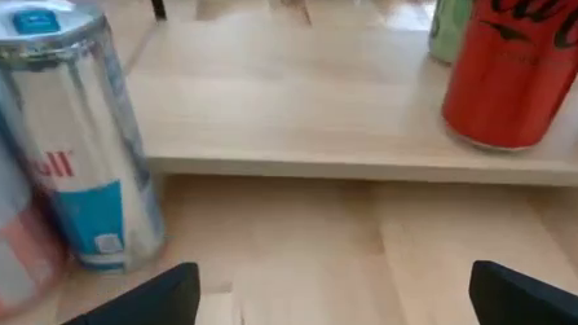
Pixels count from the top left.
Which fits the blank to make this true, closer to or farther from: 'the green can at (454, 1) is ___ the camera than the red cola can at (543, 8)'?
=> Farther from
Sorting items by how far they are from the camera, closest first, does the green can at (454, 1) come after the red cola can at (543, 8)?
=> Yes
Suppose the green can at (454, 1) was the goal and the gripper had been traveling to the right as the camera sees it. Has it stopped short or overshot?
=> Stopped short
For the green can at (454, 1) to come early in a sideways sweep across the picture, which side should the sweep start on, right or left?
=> Right
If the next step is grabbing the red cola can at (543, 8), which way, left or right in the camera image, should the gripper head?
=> Right
